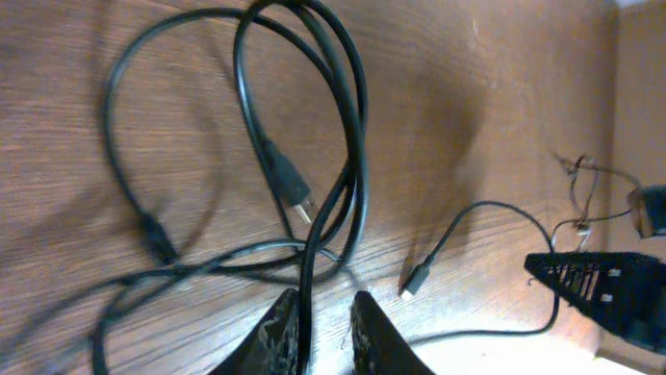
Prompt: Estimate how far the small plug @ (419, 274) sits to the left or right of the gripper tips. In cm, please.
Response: 7.1 cm right

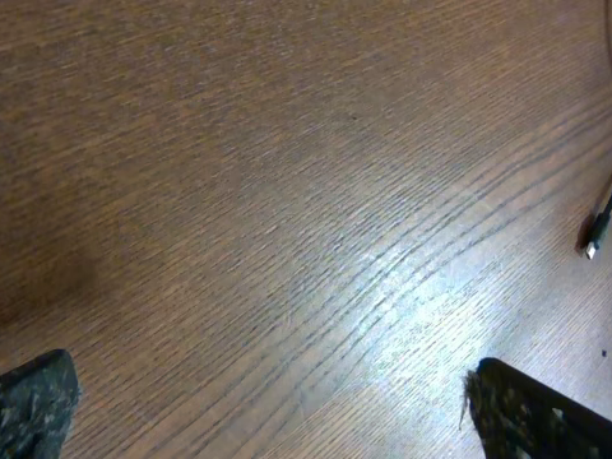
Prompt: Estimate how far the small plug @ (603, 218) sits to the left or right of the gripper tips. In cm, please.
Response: 18.5 cm right

